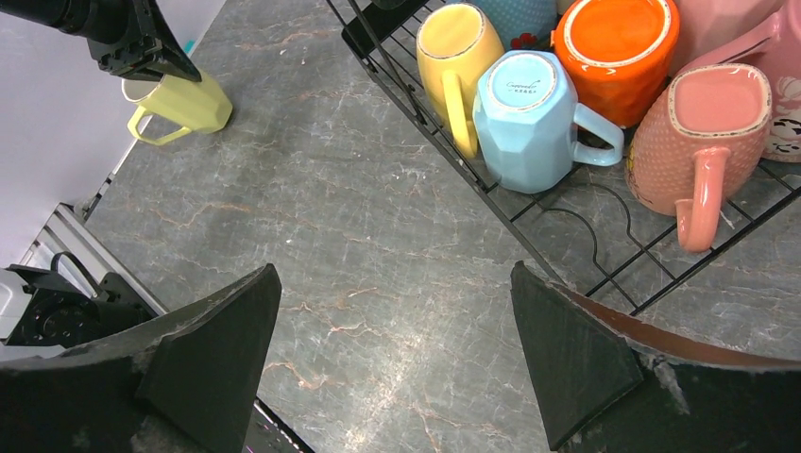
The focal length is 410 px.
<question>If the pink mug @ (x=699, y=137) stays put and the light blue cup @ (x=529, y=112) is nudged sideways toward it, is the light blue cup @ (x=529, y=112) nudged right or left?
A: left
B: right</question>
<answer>B</answer>
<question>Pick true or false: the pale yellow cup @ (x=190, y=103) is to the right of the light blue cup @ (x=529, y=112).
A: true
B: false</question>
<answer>B</answer>
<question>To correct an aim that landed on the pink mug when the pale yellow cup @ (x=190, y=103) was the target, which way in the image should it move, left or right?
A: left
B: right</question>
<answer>A</answer>
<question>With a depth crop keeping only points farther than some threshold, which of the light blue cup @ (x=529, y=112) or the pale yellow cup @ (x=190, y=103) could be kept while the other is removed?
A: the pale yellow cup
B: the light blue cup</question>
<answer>A</answer>
